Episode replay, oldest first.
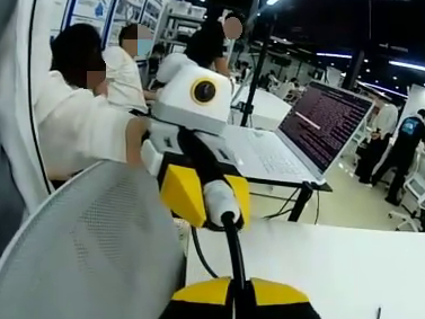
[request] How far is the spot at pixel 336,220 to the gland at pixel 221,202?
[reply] roughly 241.3cm
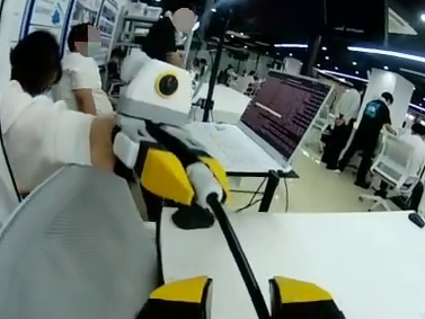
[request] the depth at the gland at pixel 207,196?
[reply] roughly 14.7cm
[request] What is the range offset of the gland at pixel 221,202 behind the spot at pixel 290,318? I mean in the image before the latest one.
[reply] roughly 8.4cm
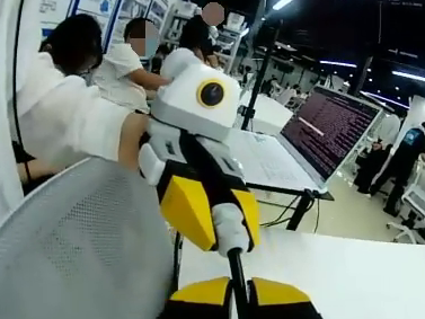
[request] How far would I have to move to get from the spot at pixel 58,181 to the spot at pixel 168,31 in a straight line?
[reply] roughly 490.9cm
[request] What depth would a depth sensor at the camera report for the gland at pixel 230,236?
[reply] roughly 12.4cm
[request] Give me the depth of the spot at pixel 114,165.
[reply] roughly 28.4cm
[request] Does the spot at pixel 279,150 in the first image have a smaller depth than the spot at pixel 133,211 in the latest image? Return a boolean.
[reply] false
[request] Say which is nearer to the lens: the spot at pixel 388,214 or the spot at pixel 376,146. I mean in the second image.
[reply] the spot at pixel 388,214
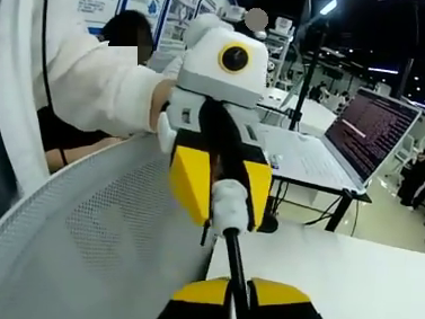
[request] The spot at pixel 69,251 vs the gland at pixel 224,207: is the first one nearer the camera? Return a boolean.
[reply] false
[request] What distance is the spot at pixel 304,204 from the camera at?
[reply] roughly 206.8cm
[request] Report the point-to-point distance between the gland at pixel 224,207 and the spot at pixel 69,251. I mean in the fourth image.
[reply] roughly 16.8cm
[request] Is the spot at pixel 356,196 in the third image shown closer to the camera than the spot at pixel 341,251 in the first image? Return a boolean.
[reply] false
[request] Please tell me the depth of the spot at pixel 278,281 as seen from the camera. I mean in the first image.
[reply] roughly 42.7cm
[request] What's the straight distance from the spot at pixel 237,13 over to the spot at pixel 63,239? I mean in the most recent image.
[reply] roughly 500.7cm
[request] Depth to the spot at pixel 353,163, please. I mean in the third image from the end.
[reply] roughly 376.1cm
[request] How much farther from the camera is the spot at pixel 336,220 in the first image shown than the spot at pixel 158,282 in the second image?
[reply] 173.0cm
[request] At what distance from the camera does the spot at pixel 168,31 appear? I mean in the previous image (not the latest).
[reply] roughly 427.7cm
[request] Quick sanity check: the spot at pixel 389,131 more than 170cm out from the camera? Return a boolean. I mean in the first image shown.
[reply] true
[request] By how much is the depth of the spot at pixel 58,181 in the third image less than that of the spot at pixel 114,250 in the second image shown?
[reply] 11.3cm
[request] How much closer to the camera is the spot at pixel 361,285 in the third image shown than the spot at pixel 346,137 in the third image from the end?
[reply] 298.7cm
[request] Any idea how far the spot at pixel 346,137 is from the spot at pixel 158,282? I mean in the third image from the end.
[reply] roughly 383.3cm
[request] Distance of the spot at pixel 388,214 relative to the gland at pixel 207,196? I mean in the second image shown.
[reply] roughly 100.6cm
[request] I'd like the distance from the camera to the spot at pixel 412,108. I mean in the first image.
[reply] roughly 427.7cm
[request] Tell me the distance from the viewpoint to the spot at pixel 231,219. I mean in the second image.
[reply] roughly 60.4cm
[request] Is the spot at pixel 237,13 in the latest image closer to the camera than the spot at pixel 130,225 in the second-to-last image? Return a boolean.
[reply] false
